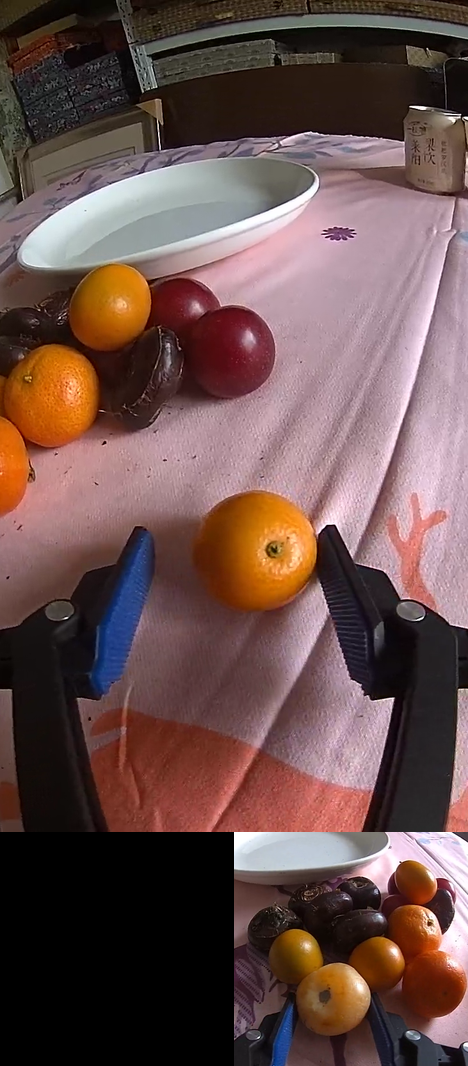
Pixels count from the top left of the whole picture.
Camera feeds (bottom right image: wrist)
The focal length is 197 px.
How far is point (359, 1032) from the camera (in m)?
0.12
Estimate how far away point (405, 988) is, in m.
0.12
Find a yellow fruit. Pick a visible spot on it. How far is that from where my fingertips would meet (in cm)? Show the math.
Where the fingertips would meet: at (332, 1001), depth ≈ 13.1 cm
Yellow fruit: at (333, 998), depth ≈ 10.0 cm
Forward = object depth - fingertip depth = 10.0 - 13.1 = -3.1 cm
Right of the fingertips ≈ 0.1 cm
Down from the fingertips ≈ -0.9 cm
Distance = √(forward² + right² + down²) = √((-3.1)² + 0.1² + (-0.9)²) = 3.2 cm
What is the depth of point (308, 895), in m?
0.17
